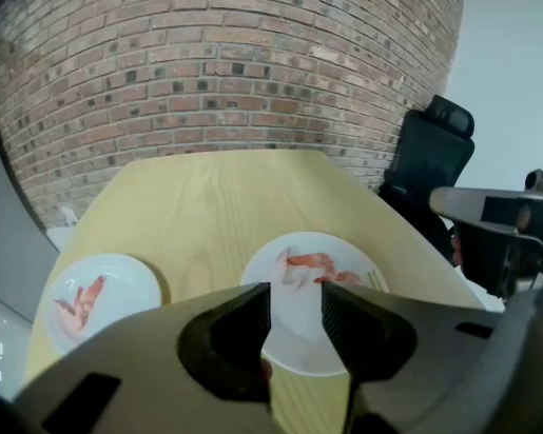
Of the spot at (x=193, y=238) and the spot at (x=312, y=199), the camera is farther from the spot at (x=312, y=199).
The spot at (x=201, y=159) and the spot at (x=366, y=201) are 40.4 cm apart.
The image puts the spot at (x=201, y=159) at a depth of 38.6 cm.
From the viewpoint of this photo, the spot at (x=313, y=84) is 48.4 cm away.
